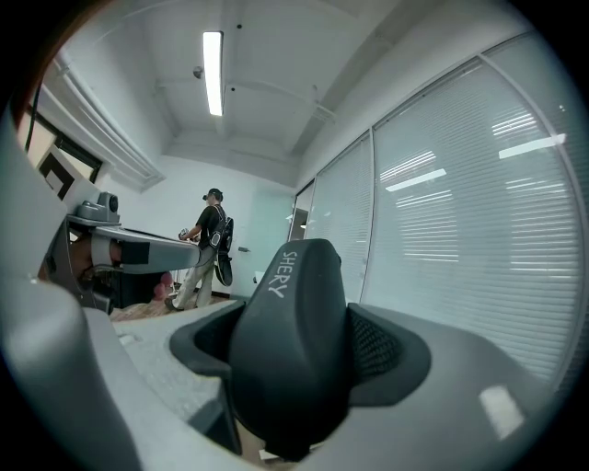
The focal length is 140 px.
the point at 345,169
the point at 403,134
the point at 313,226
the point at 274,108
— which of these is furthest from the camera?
the point at 274,108

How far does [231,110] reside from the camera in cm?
206.5

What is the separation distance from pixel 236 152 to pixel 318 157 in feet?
6.251

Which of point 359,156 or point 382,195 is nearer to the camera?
point 382,195

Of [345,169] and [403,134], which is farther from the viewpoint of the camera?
[345,169]

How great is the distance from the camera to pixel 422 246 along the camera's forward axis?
21.83 inches

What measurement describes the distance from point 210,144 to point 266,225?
7.568ft

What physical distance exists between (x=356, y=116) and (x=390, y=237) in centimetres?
156.1

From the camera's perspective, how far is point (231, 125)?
96.60 inches

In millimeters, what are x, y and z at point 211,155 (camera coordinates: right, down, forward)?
(-1870, -1741, 2522)

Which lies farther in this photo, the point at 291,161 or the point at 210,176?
the point at 291,161

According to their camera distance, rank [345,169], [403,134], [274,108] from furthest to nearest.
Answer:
1. [274,108]
2. [345,169]
3. [403,134]

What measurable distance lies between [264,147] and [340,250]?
9.975 ft

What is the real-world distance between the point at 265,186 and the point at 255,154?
2.819 ft

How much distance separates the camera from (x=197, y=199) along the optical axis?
7.804 ft

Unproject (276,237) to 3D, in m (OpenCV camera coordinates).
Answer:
(-0.409, 0.075, 2.827)

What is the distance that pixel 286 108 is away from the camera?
6.605 feet

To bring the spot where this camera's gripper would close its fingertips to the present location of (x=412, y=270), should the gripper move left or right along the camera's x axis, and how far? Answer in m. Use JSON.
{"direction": "right", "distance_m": 0.604}

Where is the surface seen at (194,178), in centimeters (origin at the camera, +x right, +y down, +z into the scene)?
(-210.0, -114.2, 237.5)

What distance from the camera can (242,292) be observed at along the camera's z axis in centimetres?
254.7

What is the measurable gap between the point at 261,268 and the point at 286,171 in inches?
87.45

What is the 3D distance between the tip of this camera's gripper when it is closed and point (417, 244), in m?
0.797

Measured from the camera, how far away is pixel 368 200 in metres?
0.997

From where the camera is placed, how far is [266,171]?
2.894 m

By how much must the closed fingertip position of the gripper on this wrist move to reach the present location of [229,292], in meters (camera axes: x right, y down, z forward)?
(-1.311, 1.110, 2.357)

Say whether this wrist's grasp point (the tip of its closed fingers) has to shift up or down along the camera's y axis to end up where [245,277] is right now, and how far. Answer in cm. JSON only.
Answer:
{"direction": "down", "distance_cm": 80.2}

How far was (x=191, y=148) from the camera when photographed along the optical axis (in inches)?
93.67
